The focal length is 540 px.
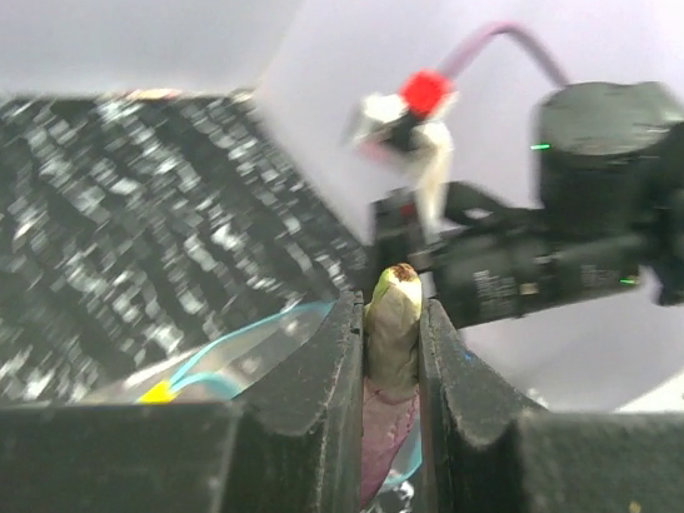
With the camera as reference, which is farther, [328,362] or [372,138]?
[372,138]

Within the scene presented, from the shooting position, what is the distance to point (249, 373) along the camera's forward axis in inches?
24.45

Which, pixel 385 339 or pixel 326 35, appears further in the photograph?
pixel 326 35

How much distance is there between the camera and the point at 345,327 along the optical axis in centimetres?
11.7

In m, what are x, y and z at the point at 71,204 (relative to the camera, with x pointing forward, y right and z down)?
(0.654, -0.308, -0.060)

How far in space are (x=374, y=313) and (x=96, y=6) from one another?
738mm

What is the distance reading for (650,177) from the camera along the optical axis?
0.229 m

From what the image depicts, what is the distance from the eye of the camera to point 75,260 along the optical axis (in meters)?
0.607

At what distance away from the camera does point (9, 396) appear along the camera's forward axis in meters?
0.486

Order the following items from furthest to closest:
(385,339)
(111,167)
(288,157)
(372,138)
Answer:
(288,157) → (111,167) → (372,138) → (385,339)

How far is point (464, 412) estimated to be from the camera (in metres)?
0.072

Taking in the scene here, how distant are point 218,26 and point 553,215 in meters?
0.757

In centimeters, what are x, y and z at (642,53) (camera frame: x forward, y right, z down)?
(64.7, 38.5, -26.1)

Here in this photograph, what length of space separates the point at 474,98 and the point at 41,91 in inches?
23.53

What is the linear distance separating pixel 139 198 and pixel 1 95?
208mm

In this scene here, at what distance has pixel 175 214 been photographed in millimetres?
729

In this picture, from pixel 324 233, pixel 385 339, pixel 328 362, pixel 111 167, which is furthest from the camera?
pixel 324 233

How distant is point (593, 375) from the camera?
2.605 feet

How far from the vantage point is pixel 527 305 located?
282 millimetres

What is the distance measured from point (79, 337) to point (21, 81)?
14.98 inches

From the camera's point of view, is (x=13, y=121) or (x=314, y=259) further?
(x=314, y=259)

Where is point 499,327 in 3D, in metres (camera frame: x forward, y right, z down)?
(0.859, 0.257, 0.115)

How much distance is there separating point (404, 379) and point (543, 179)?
0.148 metres
